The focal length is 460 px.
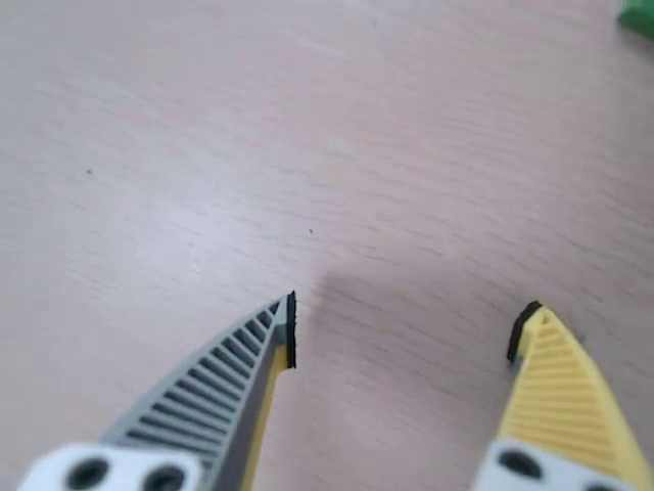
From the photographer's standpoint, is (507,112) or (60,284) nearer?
(507,112)

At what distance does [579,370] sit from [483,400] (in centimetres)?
4.1

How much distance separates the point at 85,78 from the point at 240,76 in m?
0.046

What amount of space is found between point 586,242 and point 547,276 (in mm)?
13

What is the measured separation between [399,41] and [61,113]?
3.87 inches

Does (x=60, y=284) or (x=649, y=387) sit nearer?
(x=649, y=387)

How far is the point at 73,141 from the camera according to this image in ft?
0.453

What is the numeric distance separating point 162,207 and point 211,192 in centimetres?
1.6

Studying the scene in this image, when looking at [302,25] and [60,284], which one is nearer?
[302,25]

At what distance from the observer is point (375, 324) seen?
0.132 metres

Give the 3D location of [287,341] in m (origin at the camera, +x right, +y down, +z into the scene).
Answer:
(-0.007, 0.025, 0.113)

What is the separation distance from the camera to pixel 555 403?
0.288ft

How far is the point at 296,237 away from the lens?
131 millimetres

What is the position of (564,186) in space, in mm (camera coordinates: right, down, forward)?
(62, -13, 117)

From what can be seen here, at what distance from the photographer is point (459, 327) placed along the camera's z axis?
12.8cm

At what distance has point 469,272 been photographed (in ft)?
0.410

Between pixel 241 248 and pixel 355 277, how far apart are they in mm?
34

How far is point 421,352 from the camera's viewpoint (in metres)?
0.131

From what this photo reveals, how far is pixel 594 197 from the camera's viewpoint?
11.7 cm

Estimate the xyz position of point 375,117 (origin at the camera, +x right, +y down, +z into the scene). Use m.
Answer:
(0.016, -0.032, 0.122)

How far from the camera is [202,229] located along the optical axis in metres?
0.136
